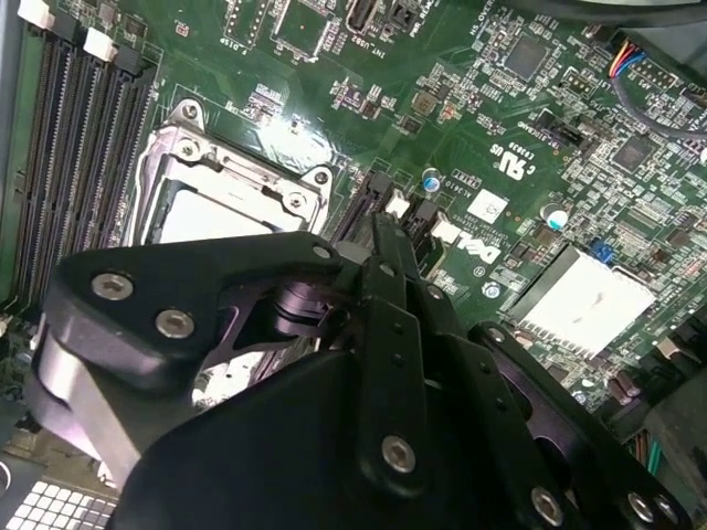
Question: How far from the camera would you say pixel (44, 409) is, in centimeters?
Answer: About 7.8 centimeters from the camera.

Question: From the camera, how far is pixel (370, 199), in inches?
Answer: 7.0 inches.

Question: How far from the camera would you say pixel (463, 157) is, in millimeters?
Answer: Roughly 172 millimeters from the viewpoint.

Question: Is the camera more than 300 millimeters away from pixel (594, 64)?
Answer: no

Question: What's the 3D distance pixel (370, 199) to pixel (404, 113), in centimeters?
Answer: ~3.6 centimeters

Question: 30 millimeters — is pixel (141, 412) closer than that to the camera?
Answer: no

